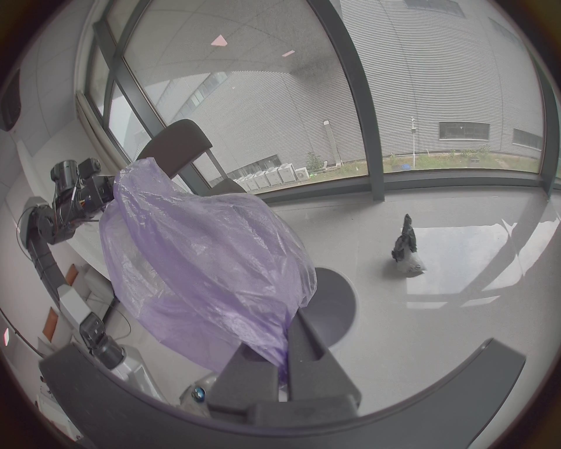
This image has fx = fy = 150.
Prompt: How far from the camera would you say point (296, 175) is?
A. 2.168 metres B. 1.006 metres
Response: B.

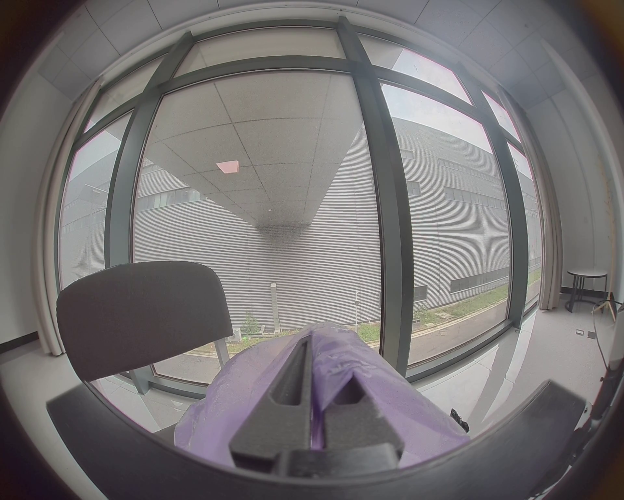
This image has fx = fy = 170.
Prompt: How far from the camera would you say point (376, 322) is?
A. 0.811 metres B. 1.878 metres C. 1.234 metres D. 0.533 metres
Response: A.

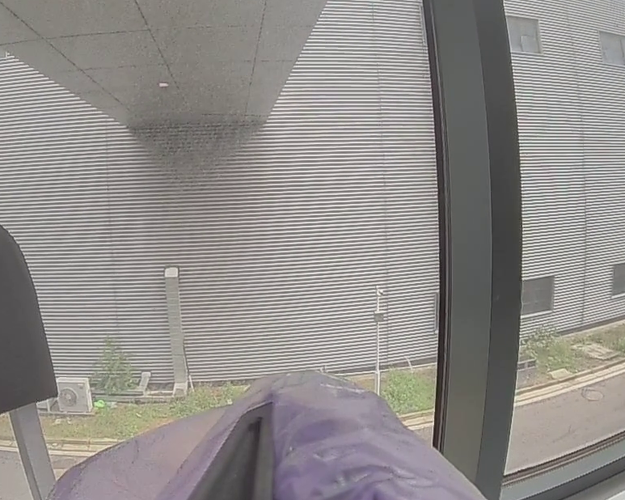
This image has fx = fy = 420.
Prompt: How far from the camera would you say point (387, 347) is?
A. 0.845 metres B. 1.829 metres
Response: A.

